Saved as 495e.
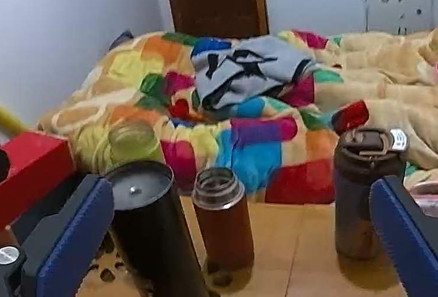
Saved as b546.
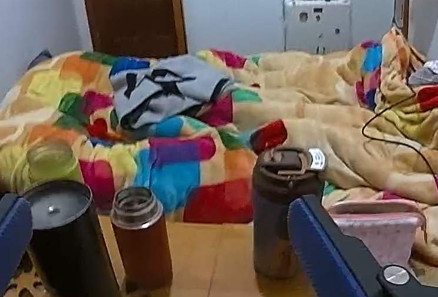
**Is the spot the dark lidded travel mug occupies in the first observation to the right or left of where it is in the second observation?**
Right

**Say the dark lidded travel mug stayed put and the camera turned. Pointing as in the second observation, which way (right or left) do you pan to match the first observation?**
Left

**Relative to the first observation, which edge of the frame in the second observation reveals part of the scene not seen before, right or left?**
Right

